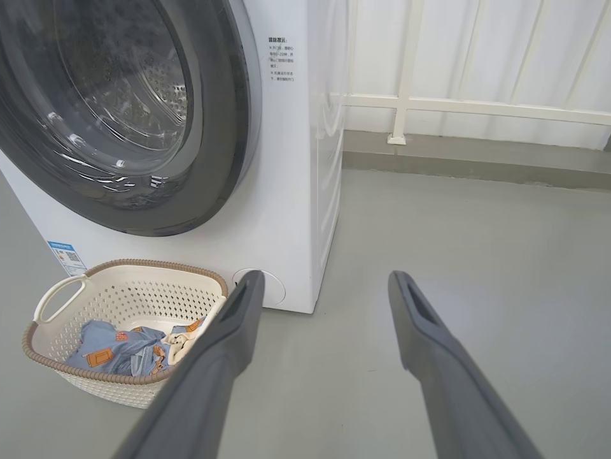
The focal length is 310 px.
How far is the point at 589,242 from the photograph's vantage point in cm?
80.9

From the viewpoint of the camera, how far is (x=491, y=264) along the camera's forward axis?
75.7 centimetres

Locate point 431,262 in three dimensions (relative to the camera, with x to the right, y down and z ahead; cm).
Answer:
(30.8, 8.1, 77.1)

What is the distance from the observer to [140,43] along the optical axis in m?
0.43

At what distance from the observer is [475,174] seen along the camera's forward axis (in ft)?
3.67

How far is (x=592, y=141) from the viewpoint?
3.740 ft

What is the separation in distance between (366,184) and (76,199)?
83.2 cm

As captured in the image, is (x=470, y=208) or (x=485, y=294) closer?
(x=485, y=294)

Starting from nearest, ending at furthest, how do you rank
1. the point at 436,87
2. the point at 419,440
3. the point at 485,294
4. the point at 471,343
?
1. the point at 419,440
2. the point at 471,343
3. the point at 485,294
4. the point at 436,87

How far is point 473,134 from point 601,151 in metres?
0.48

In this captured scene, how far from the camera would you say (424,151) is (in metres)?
1.16

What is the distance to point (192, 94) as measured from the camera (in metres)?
0.38

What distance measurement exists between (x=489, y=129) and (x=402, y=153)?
38.6 centimetres

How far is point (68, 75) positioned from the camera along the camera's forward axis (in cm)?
50.0

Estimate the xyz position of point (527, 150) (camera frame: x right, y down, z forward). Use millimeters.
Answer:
(838, -297, 1156)

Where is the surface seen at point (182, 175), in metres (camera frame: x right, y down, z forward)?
(-0.173, -0.075, 0.446)

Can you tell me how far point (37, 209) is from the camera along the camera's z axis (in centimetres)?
60.5

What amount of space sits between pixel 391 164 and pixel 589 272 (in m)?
0.67

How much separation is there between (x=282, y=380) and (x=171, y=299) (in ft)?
0.89

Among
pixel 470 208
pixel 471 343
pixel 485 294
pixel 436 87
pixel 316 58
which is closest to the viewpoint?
pixel 316 58

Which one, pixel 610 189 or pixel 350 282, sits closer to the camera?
pixel 350 282

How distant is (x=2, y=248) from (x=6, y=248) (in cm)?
1.2
